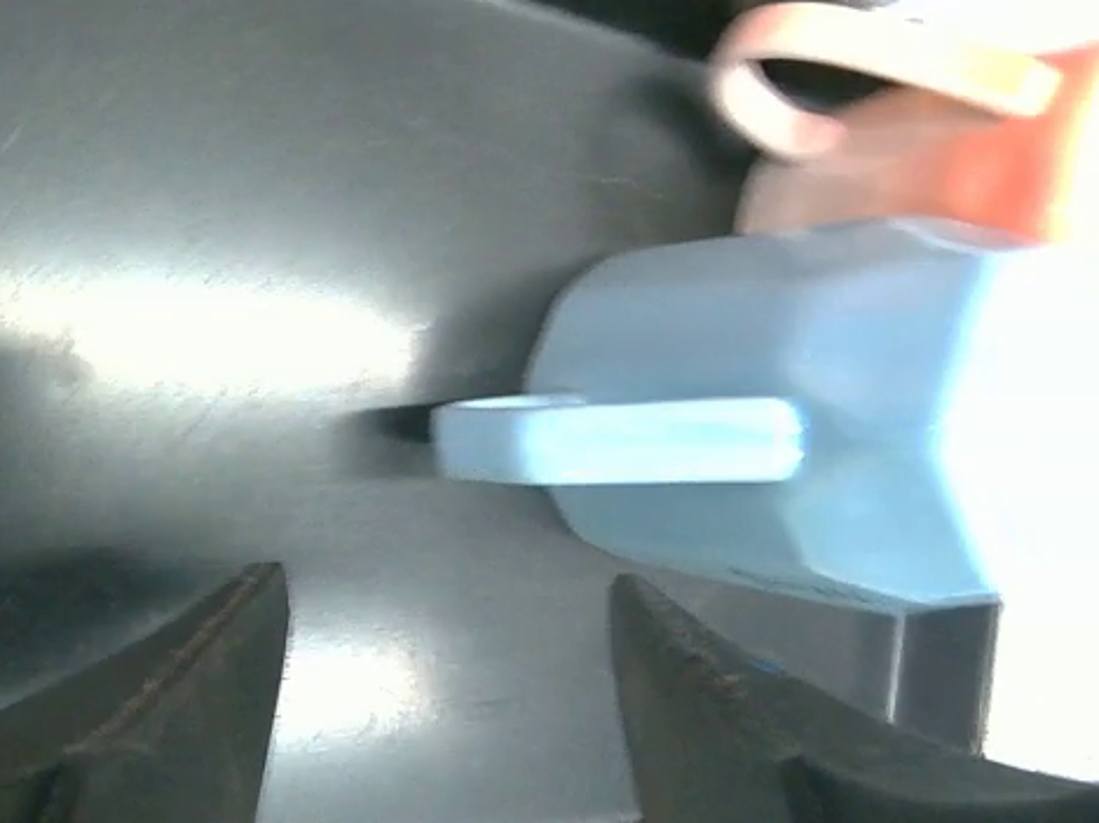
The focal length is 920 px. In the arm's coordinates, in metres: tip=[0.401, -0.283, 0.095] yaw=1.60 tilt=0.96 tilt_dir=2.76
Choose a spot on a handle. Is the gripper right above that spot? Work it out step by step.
Handle: at (537, 437)
Going straight down, the gripper lands at: (302, 552)
Gap right in the image ≈ 0.026 m
Gap up in the image ≈ 0.025 m
Image right, in the arm's axes = (cos(yaw), sin(yaw)) = (cos(1.60), sin(1.60)) = (-0.029, 1.000)
Image up, in the arm's axes = (-sin(yaw), cos(yaw)) = (-1.000, -0.029)
Move = gap right × image right + gap up × image up = 0.026 × (-0.029, 1.000) + 0.025 × (-1.000, -0.029) = (-0.026, 0.025) m
Target = tip + move = (0.401, -0.283) + (-0.026, 0.025) = (0.375, -0.258) m
Distance to move = √((-0.026)² + 0.025²) = 0.036 m
Lined up (within 0.02 m)? 0.036 ≥ 0.02, so no
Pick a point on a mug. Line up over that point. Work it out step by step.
Mug: at (1074, 144)
Going straight down, the gripper lands at: (302, 552)
Gap right in the image ≈ 0.131 m
Gap up in the image ≈ 0.085 m
Image right, in the arm's axes = (cos(yaw), sin(yaw)) = (cos(1.60), sin(1.60)) = (-0.029, 1.000)
Image up, in the arm's axes = (-sin(yaw), cos(yaw)) = (-1.000, -0.029)
Move = gap right × image right + gap up × image up = 0.131 × (-0.029, 1.000) + 0.085 × (-1.000, -0.029) = (-0.089, 0.129) m
Target = tip + move = (0.401, -0.283) + (-0.089, 0.129) = (0.312, -0.154) m
Distance to move = √((-0.089)² + 0.129²) = 0.157 m
Lined up before the move (within 0.02 m)? 0.157 ≥ 0.02, so no
